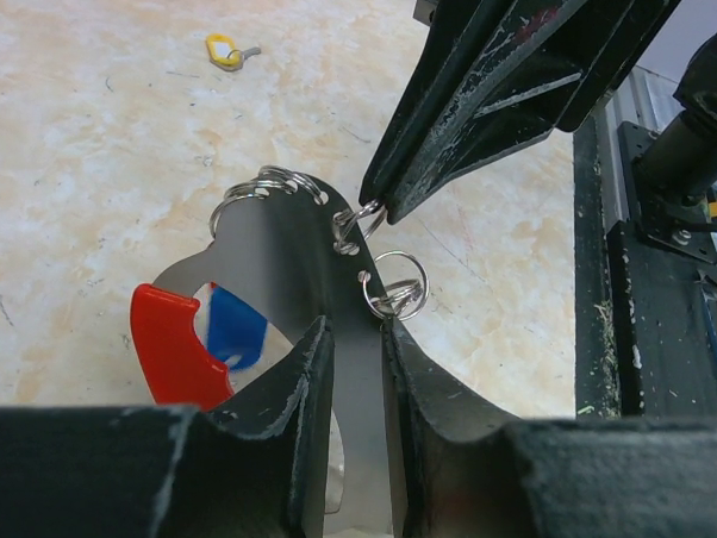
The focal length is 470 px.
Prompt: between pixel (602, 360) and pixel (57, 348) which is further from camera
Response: pixel (602, 360)

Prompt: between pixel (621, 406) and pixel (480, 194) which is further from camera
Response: pixel (480, 194)

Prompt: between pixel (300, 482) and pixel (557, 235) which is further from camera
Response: pixel (557, 235)

